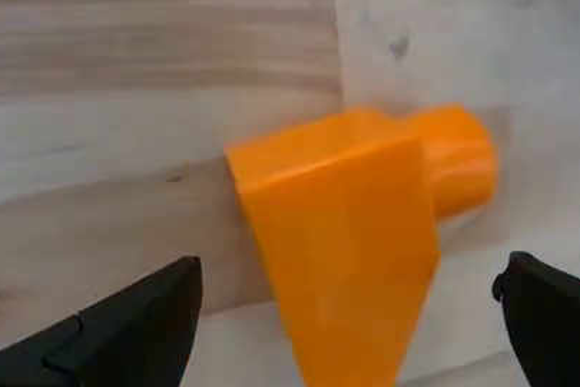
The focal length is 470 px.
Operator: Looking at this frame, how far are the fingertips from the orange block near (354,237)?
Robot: 2.1 cm
